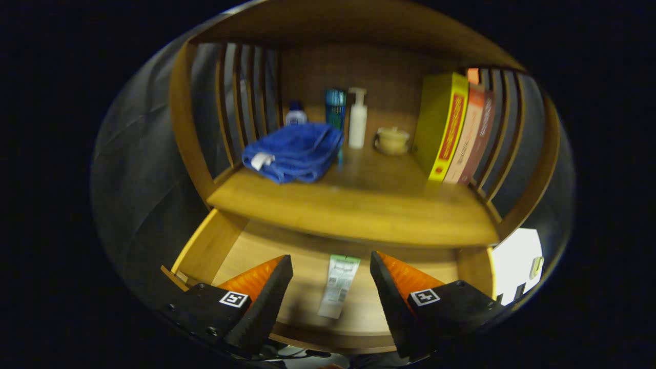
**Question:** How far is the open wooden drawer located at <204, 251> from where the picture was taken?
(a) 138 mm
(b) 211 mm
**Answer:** (b) 211 mm

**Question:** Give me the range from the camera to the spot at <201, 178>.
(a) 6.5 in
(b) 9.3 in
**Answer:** (b) 9.3 in

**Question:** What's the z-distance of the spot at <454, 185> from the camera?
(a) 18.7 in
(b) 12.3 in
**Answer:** (b) 12.3 in

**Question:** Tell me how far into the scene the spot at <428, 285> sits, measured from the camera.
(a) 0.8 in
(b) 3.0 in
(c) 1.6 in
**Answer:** (b) 3.0 in

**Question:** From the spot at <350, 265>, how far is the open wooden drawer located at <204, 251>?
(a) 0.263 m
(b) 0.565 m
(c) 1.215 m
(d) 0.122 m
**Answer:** (a) 0.263 m

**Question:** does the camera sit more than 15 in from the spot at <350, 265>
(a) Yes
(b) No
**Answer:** (b) No

